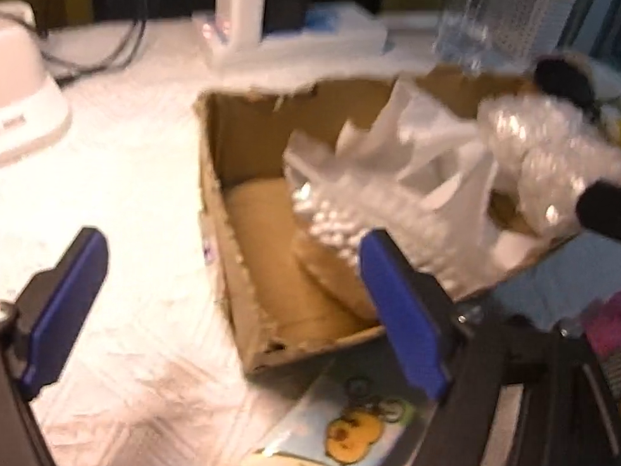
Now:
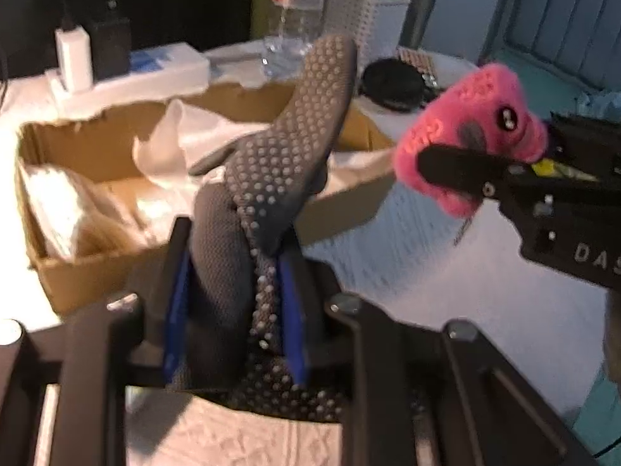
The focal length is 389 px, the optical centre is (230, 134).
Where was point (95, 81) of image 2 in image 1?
[263, 36]
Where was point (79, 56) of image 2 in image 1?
[251, 2]
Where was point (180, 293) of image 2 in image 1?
on the gripper
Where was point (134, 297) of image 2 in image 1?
on the gripper
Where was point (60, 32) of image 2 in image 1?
out of view
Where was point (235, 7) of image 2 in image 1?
out of view
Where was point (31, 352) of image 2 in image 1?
on the gripper
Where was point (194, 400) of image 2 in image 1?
out of view
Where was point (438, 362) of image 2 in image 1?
on the gripper
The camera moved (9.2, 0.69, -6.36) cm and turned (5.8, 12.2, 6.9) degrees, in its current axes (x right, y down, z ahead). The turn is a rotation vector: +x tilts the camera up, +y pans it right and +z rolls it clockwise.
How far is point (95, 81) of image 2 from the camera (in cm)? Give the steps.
In image 1: (263, 36)
Lens distortion: too large to triangulate
Depth by eye ≈ 39.6 cm
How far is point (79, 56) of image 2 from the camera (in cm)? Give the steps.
In image 1: (251, 2)
Lens distortion: too large to triangulate
Depth by eye ≈ 35.8 cm
